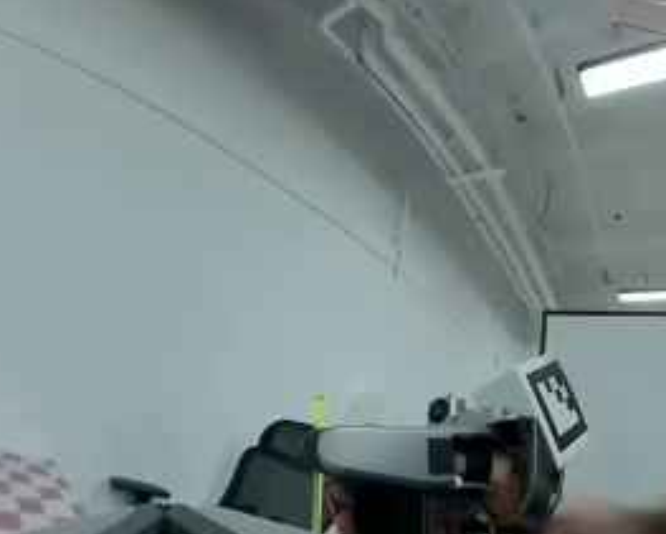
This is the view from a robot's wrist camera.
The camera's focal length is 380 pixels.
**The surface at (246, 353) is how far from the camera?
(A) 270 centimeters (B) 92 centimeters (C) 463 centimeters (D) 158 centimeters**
(D)

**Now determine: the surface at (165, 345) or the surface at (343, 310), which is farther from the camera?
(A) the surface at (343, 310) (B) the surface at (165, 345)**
(A)

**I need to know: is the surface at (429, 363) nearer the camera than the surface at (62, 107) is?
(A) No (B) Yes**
(A)

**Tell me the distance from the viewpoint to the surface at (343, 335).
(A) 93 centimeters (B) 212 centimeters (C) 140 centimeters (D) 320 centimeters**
(B)

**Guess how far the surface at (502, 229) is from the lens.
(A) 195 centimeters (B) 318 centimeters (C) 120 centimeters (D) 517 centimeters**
(B)

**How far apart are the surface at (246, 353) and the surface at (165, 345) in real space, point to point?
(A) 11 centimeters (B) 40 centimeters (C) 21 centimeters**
(B)

